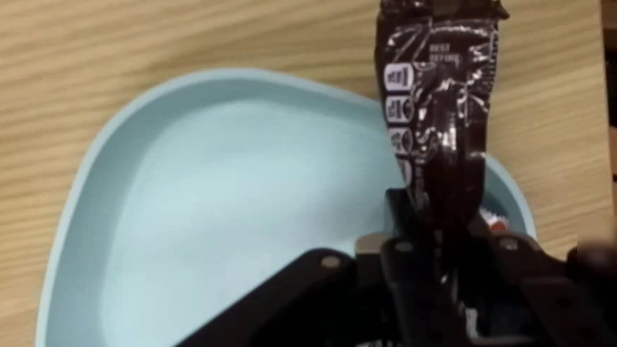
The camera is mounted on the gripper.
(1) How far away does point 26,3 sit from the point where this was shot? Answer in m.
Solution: 0.198
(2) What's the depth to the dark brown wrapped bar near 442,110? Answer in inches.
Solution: 5.5
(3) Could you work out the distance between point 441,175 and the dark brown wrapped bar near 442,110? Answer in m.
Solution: 0.018
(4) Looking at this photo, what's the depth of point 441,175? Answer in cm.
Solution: 14.2
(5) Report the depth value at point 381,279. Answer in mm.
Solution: 121
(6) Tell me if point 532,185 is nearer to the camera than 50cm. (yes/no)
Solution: Yes
